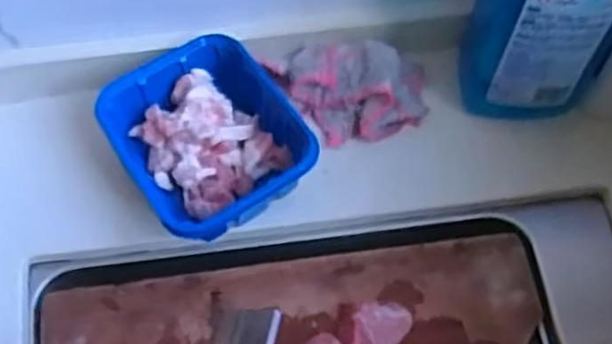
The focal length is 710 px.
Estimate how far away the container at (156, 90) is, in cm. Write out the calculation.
Opposite edges: (153, 59), (259, 213)
Actual size ≈ 14.3 cm
Size in the image = sqrt((259 - 153)^2 + (213 - 59)^2) = 187 px
Distance from the camera = focal length * actual size / size in the image = 710 * 14.3 / 187 = 54.3 cm
